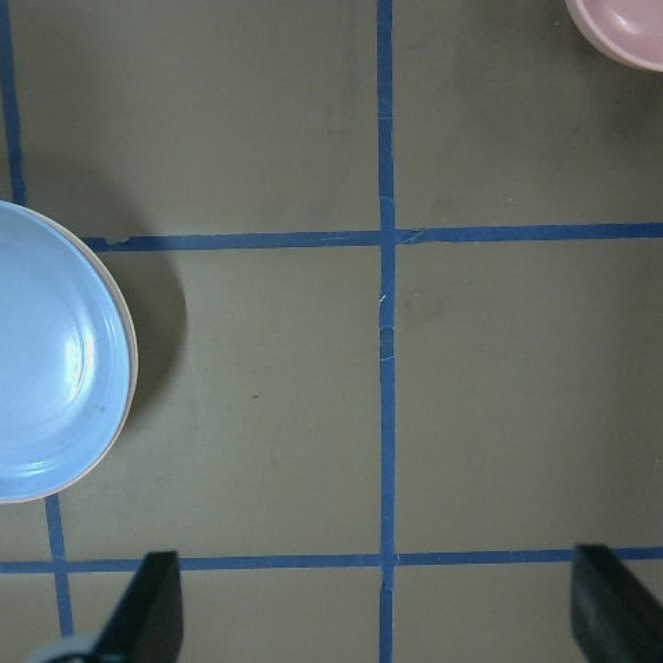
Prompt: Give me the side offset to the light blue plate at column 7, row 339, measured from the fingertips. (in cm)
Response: Close to 23.0 centimeters to the left.

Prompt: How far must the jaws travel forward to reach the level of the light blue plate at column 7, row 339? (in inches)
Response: Roughly 11.1 inches.

